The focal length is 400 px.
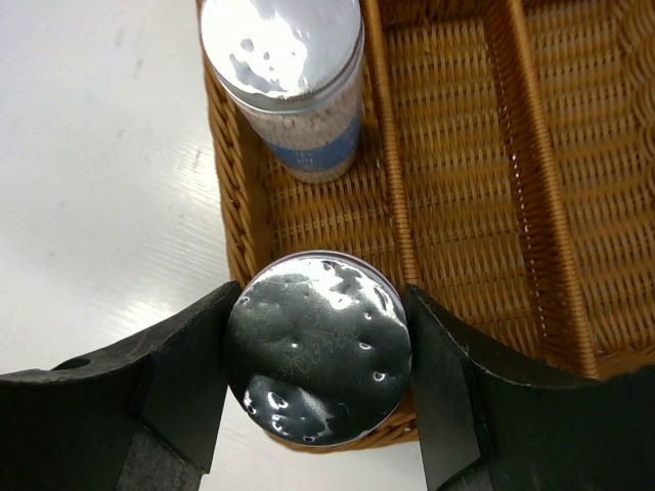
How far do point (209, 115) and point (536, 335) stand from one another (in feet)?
0.84

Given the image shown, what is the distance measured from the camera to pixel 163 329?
9.8 cm

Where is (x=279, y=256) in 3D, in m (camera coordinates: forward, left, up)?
(0.281, 0.039, -0.009)

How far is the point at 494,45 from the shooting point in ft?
0.89

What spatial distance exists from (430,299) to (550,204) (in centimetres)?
14.5

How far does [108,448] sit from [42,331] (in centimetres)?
29.6

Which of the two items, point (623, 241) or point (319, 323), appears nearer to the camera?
point (319, 323)

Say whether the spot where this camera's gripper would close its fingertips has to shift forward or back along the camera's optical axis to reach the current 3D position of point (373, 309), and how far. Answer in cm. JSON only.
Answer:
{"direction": "back", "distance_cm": 3.2}

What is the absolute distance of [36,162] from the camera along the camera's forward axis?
0.30 m

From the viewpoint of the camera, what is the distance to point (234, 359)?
11.9 cm

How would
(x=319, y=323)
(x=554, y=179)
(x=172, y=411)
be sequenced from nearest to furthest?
1. (x=172, y=411)
2. (x=319, y=323)
3. (x=554, y=179)

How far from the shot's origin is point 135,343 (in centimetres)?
9.0

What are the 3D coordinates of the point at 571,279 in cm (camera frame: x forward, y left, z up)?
(22.2, -13.1, -2.0)

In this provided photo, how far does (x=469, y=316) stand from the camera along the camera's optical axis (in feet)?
0.90

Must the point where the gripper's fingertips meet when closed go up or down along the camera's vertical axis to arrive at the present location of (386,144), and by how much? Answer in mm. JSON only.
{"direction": "up", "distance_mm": 76}

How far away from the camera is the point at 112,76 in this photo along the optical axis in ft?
1.00

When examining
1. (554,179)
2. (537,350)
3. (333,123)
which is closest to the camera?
(333,123)

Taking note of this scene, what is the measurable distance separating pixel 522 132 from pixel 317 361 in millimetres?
209

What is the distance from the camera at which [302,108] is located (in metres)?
0.14

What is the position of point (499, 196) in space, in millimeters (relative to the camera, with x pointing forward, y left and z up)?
(278, -114, 32)

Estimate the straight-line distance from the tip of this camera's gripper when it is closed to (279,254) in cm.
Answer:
13.7

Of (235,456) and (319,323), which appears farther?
(235,456)

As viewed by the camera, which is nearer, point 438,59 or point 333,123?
point 333,123

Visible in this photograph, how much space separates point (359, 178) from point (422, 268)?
0.08 m

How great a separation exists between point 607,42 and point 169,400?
345 millimetres

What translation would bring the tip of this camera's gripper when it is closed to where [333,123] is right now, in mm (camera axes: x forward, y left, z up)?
(24, -4, 70)

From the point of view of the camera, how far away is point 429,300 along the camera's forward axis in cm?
12.5
